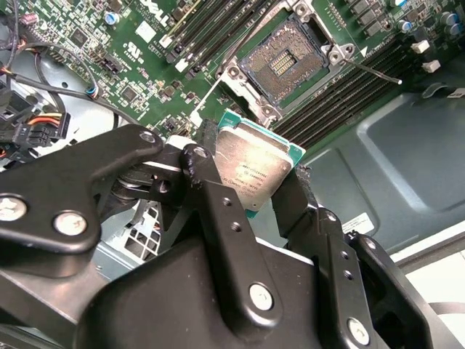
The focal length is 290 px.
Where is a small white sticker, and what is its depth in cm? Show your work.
Location: (146, 32)
Edge pixels: (139, 26), (153, 37)
Span in pixels = √((153 − 139)² + (37 − 26)²) = 18 px
Real span ≈ 1.4 cm
Distance from the camera = focal length × real span ÷ span in pixels = 290 × 1.4 ÷ 18 = 22.6 cm
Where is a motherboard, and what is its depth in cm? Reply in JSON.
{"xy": [157, 54], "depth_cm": 24.5}
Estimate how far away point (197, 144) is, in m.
0.125
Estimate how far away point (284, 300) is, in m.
0.075
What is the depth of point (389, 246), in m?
0.170
